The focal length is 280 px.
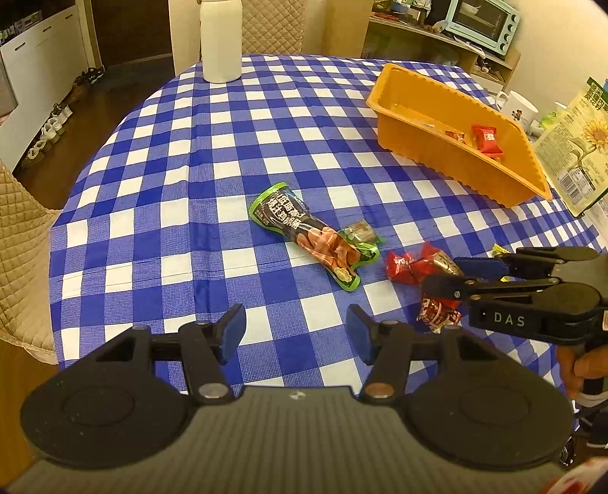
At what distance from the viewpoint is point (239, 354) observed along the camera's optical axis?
0.632 ft

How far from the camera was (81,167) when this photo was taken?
1289mm

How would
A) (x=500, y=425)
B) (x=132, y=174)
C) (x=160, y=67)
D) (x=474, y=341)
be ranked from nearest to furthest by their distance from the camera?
(x=500, y=425) → (x=474, y=341) → (x=132, y=174) → (x=160, y=67)

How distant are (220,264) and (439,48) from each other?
1.533m

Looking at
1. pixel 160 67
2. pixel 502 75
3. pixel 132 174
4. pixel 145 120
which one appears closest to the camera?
pixel 132 174

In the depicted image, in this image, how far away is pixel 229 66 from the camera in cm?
39.7

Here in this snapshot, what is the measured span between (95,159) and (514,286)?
1.481 ft

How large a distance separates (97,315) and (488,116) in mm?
606

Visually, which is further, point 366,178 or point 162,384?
point 366,178

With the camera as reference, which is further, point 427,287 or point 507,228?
point 507,228

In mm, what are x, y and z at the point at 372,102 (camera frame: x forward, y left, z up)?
(290, -87, 159)

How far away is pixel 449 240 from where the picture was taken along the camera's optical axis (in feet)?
0.897

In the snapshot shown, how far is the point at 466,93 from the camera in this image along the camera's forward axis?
545 millimetres

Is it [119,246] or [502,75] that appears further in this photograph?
[502,75]

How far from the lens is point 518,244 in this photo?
28.7 cm

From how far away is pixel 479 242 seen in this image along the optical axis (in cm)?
27.9

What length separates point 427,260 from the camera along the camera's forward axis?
22.0 centimetres

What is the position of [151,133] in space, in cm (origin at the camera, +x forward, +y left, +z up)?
(32.5, 19.4, 14.3)

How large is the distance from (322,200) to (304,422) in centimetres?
24.4

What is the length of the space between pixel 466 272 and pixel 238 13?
18.22 inches

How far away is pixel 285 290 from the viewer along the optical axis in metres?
0.226

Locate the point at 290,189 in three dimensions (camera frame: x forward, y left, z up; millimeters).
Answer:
(266, 6, 48)

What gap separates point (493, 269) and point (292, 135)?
27.2 cm
